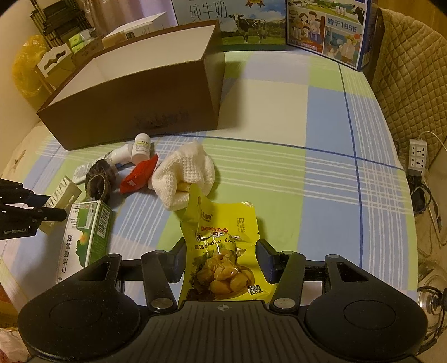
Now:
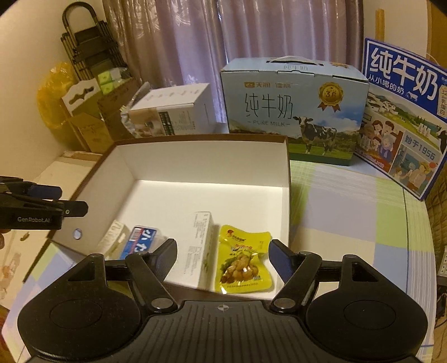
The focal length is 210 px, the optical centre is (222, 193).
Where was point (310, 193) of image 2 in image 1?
[248, 64]
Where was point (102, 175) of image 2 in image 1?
[82, 77]
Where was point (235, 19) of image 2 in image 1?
out of view
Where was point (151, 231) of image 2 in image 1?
hidden
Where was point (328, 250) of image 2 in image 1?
[263, 89]
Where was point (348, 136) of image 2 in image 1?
[277, 24]
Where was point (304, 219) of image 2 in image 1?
[242, 76]
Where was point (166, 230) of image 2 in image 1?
hidden
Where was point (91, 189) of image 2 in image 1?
[73, 85]
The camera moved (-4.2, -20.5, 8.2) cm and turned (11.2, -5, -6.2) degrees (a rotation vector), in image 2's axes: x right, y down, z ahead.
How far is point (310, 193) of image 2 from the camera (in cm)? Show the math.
Same point in image 1: (248, 64)
Lens distortion: too large to triangulate
Depth by eye ≈ 37.6 cm
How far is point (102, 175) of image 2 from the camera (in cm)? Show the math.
Same point in image 1: (82, 77)
Lens distortion: too large to triangulate
Depth by eye ≈ 36.4 cm
